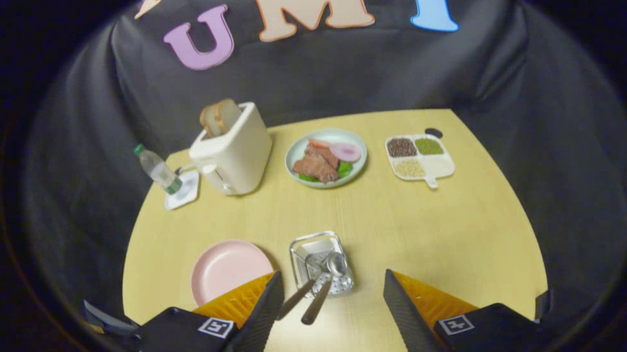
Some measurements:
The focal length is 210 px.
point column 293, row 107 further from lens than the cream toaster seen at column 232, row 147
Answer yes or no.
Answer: yes
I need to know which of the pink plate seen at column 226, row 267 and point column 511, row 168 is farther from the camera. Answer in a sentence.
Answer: Point column 511, row 168 lies farther out.
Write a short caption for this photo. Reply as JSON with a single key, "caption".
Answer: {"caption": "A table set with food, dishes and a toaster, seen from above a robot's grippers"}
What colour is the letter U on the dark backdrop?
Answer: Light purple
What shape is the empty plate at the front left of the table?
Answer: The empty plate is round.
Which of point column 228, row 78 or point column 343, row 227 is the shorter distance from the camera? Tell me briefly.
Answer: Going with point column 343, row 227.
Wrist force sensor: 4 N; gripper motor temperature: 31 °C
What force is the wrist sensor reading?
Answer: The wrist force sensor reads 4 N.
